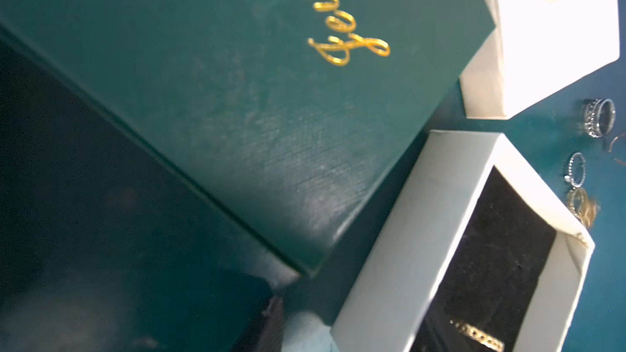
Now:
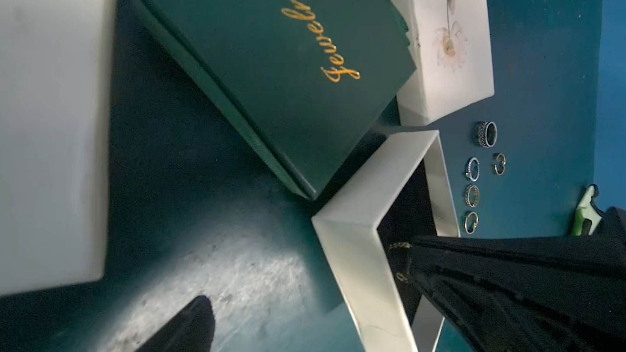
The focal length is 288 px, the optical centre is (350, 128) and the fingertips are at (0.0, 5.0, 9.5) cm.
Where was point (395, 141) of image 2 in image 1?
[444, 146]
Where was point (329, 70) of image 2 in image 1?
[325, 43]
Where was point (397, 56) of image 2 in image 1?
[463, 7]
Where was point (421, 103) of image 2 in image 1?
[500, 85]
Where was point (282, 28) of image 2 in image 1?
out of view
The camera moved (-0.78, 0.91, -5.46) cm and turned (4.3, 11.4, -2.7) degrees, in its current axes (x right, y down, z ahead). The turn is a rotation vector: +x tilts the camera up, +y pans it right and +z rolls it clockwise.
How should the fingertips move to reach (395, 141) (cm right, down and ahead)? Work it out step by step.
Match in image 1: (444, 146)
Lens distortion: small
With the camera's turn undone = (444, 146) rotated by (-4.3, -11.4, 2.7) degrees = (383, 170)
Shift in y = 170 - 141 = 29 px
Pixels from centre = 170 - 128 = 42 px
Depth = (focal length * move down - pixels from centre * move ahead) / shift = (288 * 0.91 - 42 * (-5.46)) / 29 = (262.08 - (-229.32)) / 29 = 491.4 / 29 = 16.9 cm
Right of the camera = (x - centre x) * depth / focal length = (395 - 350) * 16.9 / 288 = 2.6 cm
Down from the camera = (y - centre y) * depth / focal length = (141 - 128) * 16.9 / 288 = 0.8 cm
From the fingertips = (right, down, depth) - fingertips = (2.6, 0.8, 16.9) - (0.0, 5.0, 9.5) = (2.6, -4.2, 7.4) cm
Between the fingers? no
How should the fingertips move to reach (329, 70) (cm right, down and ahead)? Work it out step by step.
Match in image 1: (325, 43)
Lens distortion: small
With the camera's turn undone = (325, 43) rotated by (-4.3, -11.4, 2.7) degrees = (270, 61)
Shift in x = 270 - 329 = -59 px
Pixels from centre = 270 - 350 = -80 px
Depth = (focal length * move right - pixels from centre * move ahead) / shift = (288 * (-0.78) - (-80) * (-5.46)) / (-59) = (-224.64 - 436.8) / (-59) = -661.44 / (-59) = 11.2 cm
Right of the camera: about -0.8 cm
Down from the camera: about -2.1 cm
From the fingertips = (right, down, depth) - fingertips = (-0.8, -2.1, 11.2) - (0.0, 5.0, 9.5) = (-0.8, -7.1, 1.7) cm
Between the fingers? no
